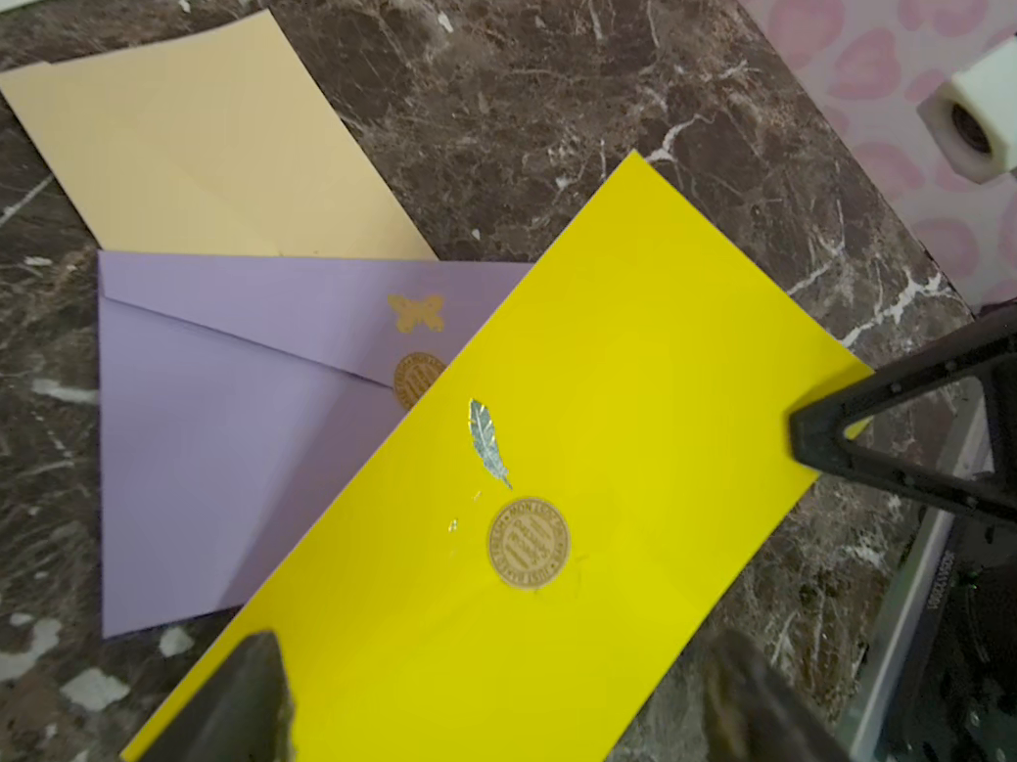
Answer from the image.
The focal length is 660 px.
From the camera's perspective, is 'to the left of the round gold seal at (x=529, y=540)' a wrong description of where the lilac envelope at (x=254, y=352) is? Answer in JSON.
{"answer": "no"}

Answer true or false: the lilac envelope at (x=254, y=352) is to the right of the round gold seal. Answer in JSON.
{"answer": "false"}

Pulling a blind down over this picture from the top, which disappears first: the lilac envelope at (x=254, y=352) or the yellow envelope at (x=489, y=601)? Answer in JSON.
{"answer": "the lilac envelope"}

